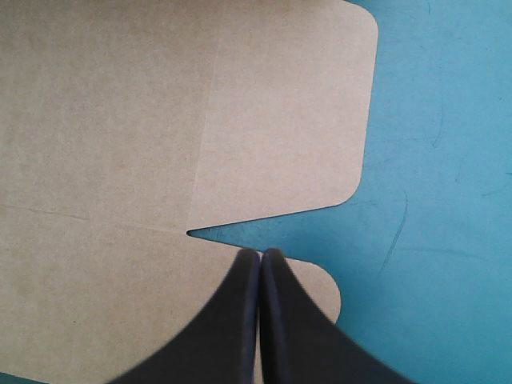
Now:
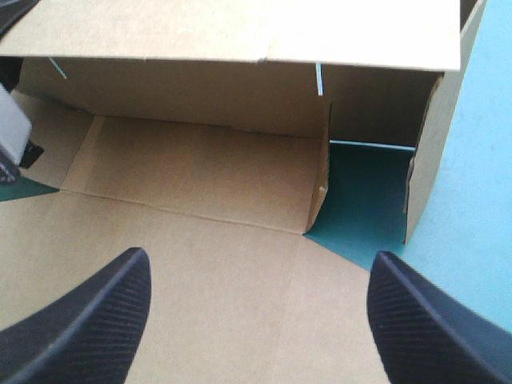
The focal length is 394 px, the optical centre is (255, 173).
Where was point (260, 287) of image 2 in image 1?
[222, 64]
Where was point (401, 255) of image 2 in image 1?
[418, 30]
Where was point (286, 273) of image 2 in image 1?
[258, 47]
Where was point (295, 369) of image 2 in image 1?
[259, 162]
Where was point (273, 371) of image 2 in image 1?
[230, 163]
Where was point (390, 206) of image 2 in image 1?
out of view
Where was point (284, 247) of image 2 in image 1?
[260, 13]
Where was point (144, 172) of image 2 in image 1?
out of view
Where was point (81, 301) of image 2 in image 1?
on the gripper
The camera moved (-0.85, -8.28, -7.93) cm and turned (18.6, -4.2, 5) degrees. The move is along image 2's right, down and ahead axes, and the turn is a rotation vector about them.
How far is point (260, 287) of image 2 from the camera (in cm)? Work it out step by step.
In image 1: (222, 64)
Lens distortion: small
Corrected for the turn = (222, 64) rotated by (-18.6, 4.2, -5) degrees = (248, 197)
Disparity in y = 197 - 287 = -90 px
Pixels from centre = 197 - 173 = 24 px
Depth = (focal length · move down - pixels from centre · move ahead) / disparity = (394 · (-8.28) - 24 · (-7.93)) / (-90) = (-3262.32 - (-190.32)) / (-90) = -3072 / (-90) = 34.1 cm
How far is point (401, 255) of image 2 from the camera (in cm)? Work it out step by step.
In image 1: (418, 30)
Lens distortion: small
Corrected for the turn = (418, 30) rotated by (-18.6, 4.2, -5) degrees = (433, 147)
Disparity in y = 147 - 255 = -108 px
Pixels from centre = 147 - 173 = -26 px
Depth = (focal length · move down - pixels from centre · move ahead) / disparity = (394 · (-8.28) - (-26) · (-7.93)) / (-108) = (-3262.32 - 206.18) / (-108) = -3468.5 / (-108) = 32.1 cm
